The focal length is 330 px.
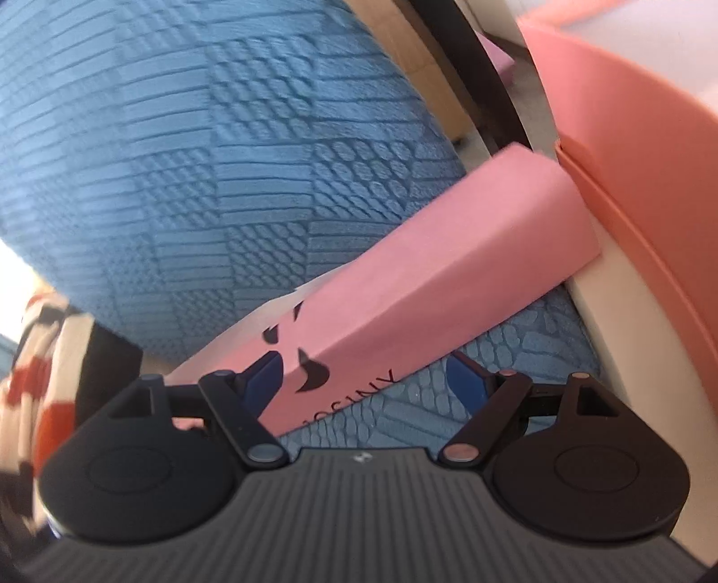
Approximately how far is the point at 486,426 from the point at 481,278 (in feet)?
0.311

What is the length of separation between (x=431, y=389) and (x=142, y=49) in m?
0.240

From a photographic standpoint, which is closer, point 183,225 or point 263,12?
point 263,12

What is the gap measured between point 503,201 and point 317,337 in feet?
0.383

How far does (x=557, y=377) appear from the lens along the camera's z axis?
13.5 cm

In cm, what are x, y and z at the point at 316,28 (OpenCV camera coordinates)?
(-2.2, -12.3, 12.4)

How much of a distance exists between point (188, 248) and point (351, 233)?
0.362ft

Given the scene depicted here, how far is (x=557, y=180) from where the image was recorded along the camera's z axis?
127 mm

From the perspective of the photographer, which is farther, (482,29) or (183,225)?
(482,29)

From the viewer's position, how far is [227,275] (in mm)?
223

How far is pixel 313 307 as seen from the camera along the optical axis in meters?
0.188

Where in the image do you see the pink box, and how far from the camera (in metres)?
(426,268), 0.152 metres

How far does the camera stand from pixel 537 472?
0.047 metres

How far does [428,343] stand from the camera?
171mm

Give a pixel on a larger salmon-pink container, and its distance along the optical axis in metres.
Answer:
[628,202], 0.119 metres

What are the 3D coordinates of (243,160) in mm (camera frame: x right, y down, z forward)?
(-64, -66, 163)

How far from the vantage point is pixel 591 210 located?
0.166 m

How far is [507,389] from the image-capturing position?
8.3 cm

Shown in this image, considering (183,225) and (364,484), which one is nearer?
(364,484)

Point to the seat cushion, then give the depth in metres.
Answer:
[404, 417], 0.174 metres
